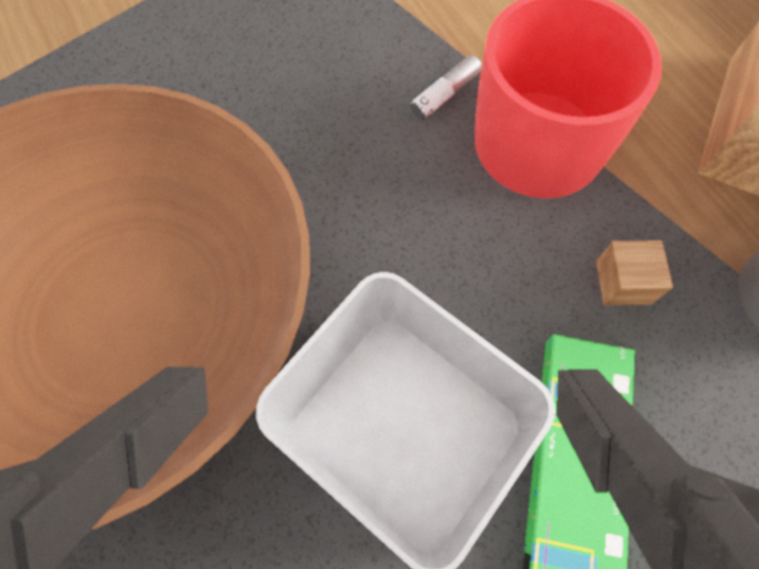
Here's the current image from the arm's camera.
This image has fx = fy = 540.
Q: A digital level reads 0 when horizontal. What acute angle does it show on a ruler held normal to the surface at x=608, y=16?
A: 2°
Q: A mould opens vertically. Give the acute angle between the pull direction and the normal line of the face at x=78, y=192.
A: 41°
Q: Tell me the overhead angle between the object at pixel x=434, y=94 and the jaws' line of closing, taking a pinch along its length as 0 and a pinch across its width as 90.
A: 47°
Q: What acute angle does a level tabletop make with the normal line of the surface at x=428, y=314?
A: 0°
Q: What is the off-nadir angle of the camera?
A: 21°
